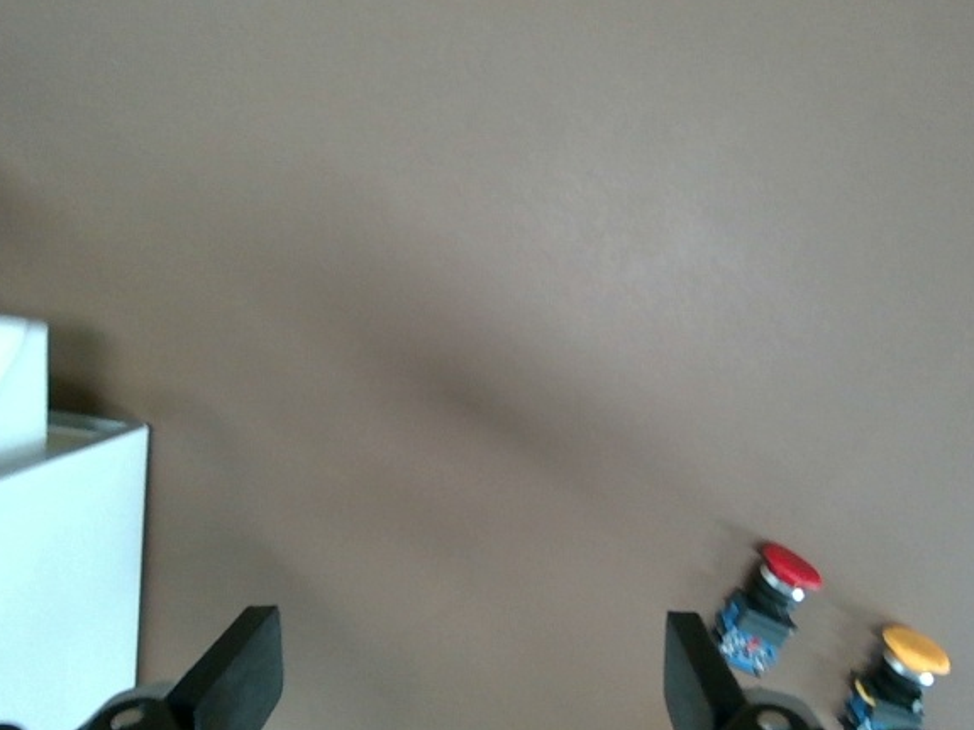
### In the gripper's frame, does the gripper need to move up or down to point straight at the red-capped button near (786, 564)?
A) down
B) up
A) down

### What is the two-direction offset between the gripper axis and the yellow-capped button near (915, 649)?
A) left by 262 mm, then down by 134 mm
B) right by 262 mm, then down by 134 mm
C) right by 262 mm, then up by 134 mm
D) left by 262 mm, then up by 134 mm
B) right by 262 mm, then down by 134 mm

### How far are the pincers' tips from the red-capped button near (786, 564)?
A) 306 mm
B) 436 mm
A) 306 mm

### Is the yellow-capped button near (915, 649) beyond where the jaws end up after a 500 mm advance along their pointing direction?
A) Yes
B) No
B) No

